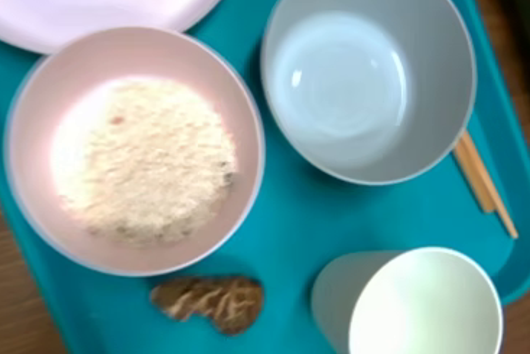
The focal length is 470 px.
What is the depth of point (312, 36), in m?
0.281
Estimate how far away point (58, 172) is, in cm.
25.1
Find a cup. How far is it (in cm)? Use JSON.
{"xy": [406, 305], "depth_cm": 24.8}
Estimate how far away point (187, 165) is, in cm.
25.7
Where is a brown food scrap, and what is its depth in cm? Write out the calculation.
Location: (223, 298)
Edges: (156, 305), (262, 305)
Size in pixels = 262 - 156 = 106 px
Real size: about 5.8 cm
Depth = focal length * real size / size in pixels = 470 * 5.8 / 106 = 25.7 cm
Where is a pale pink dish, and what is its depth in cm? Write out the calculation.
Location: (114, 55)
Edges: (5, 151), (263, 151)
Size in pixels = 263 - 5 = 258 px
Real size: about 12.2 cm
Depth = focal length * real size / size in pixels = 470 * 12.2 / 258 = 22.2 cm
